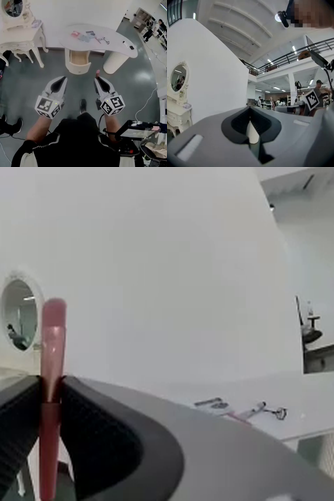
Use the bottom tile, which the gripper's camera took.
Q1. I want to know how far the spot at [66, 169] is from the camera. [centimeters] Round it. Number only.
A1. 112

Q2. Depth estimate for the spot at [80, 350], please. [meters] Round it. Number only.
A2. 1.28

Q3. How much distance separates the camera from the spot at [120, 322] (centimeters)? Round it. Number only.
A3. 122

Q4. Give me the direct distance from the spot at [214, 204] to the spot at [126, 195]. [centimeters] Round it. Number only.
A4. 51

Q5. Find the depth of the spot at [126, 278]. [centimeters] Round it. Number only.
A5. 118

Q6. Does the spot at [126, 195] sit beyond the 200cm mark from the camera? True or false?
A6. False

